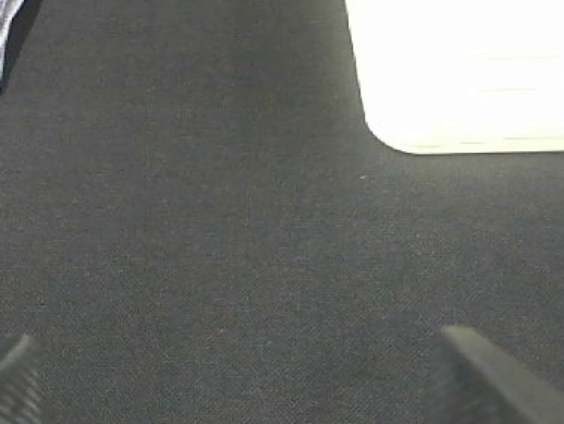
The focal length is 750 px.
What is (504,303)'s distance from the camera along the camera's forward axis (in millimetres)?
421

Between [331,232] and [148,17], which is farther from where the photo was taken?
[148,17]

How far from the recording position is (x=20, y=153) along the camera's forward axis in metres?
0.473

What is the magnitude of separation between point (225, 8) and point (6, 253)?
0.860ft

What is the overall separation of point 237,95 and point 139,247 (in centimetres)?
14.1

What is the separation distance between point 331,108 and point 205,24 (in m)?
0.126

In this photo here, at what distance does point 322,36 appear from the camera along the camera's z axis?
0.556m

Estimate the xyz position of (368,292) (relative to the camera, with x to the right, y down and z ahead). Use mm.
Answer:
(48, 45, 421)

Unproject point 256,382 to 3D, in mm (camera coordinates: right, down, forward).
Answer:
(-13, 87, 385)

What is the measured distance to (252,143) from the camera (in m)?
0.487

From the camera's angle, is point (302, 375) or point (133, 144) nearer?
point (302, 375)

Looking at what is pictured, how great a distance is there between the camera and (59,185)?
458 millimetres

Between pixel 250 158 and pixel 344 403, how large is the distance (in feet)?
0.562

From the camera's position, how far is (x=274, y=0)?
22.88 inches

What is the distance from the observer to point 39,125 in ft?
1.608

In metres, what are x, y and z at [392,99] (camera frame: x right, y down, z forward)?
(0.066, -0.067, 0.454)

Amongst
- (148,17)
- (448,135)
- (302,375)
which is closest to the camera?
(302,375)

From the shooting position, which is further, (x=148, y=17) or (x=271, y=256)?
(x=148, y=17)

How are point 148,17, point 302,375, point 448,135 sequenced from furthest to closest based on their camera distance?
point 148,17 → point 448,135 → point 302,375

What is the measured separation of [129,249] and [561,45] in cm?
26.0

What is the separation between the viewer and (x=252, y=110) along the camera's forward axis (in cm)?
50.7

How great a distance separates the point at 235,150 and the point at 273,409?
0.578 ft

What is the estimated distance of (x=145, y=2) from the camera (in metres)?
0.575
